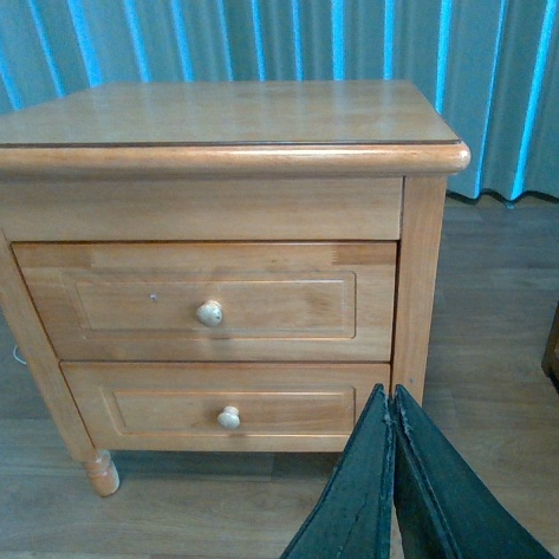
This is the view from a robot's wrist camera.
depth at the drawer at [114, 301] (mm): 478
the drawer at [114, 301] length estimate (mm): 367
